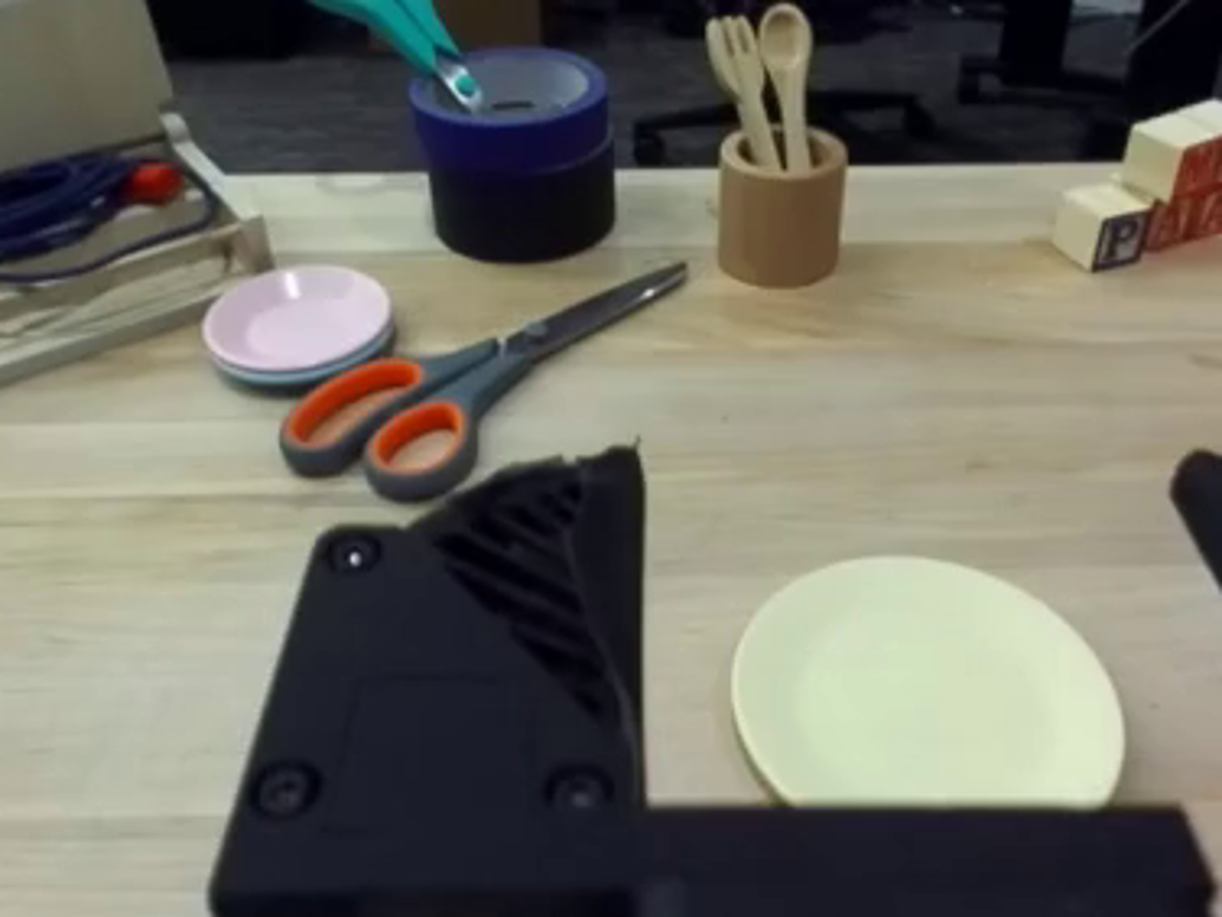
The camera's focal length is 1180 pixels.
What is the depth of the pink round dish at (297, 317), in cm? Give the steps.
True span ≈ 7.9 cm
Edges: (206, 318), (388, 318)
Apparent span = 388 − 206 = 182 px
Distance = focal length × true span ÷ apparent span = 1180 × 7.9 ÷ 182 = 51.2 cm
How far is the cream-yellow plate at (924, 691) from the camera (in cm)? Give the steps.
True span ≈ 11.6 cm
Edges: (732, 677), (1109, 684)
Apparent span = √((1109 − 732)² + (684 − 677)²) = 377 px
Distance = focal length × true span ÷ apparent span = 1180 × 11.6 ÷ 377 = 36.3 cm
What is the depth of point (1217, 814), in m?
0.333
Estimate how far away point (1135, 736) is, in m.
0.355
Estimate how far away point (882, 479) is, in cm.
44.9
